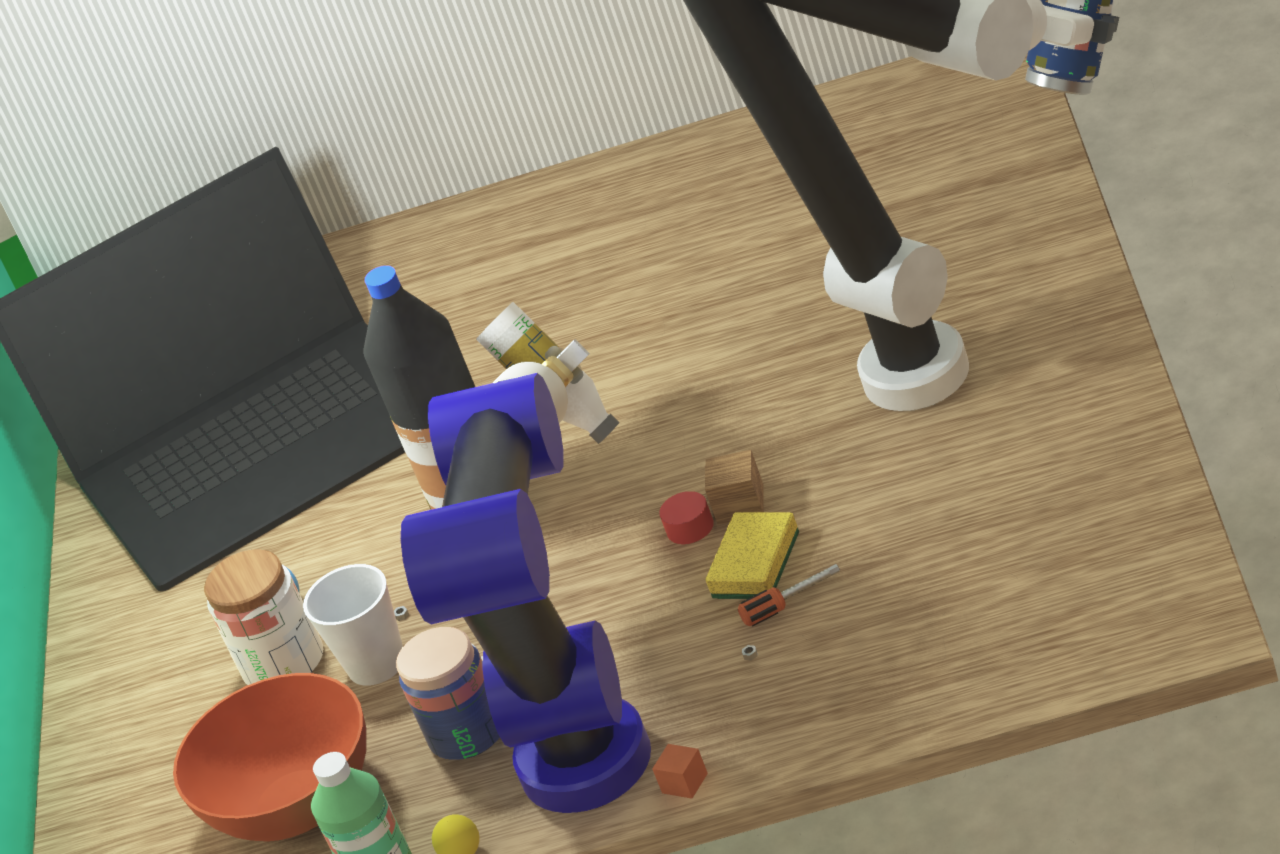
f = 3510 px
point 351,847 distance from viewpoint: 3.10 m.
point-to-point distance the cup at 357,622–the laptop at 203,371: 0.56 m.
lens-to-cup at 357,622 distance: 3.30 m.
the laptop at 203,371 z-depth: 3.76 m.
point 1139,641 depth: 3.10 m.
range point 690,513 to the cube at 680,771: 0.36 m.
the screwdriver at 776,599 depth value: 3.26 m.
